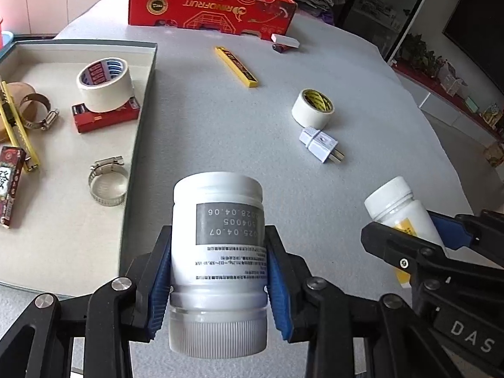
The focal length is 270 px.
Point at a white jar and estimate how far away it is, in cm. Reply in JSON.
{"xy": [217, 252], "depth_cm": 8.8}
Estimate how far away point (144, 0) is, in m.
0.36
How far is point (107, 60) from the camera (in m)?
0.23
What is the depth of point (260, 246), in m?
0.10
